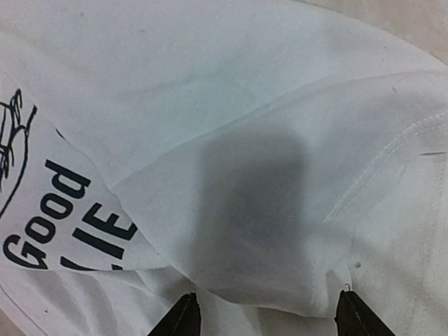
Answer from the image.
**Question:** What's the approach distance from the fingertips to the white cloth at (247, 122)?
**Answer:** Approx. 5.8 centimeters.

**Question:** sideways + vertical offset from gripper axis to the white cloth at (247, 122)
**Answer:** Left 0.8 centimeters; up 4.7 centimeters.

